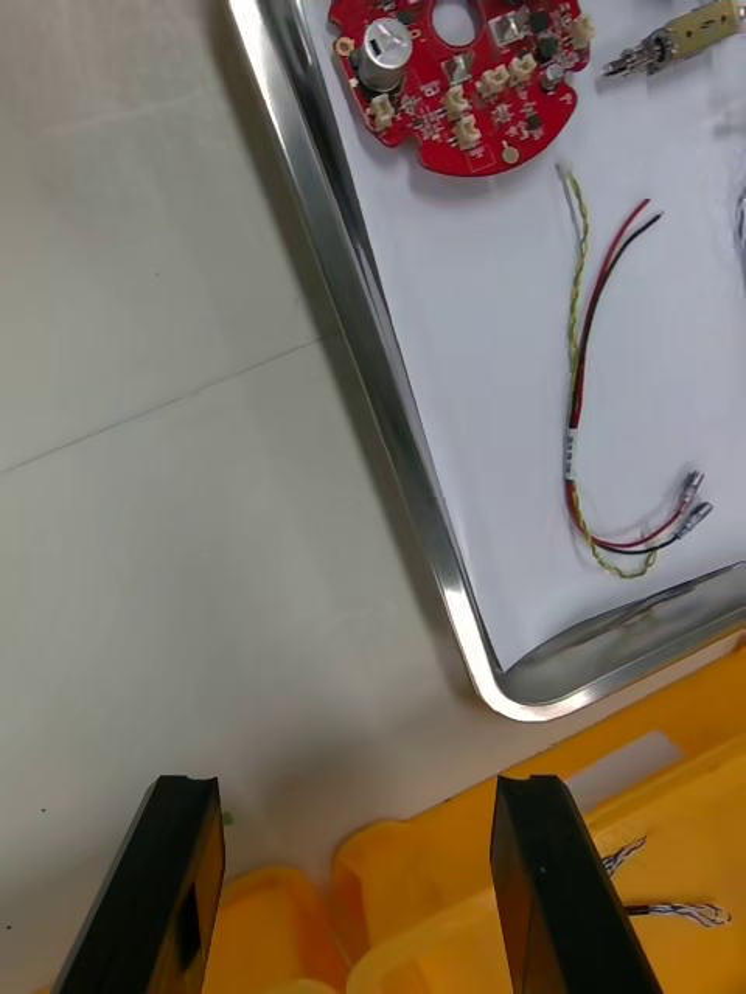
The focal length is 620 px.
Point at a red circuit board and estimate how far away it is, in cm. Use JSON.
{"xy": [482, 126], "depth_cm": 22.0}
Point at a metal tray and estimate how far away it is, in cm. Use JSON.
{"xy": [280, 56], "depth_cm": 20.9}
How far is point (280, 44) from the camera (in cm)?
20.9
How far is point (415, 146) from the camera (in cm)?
23.0
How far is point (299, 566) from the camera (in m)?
0.265
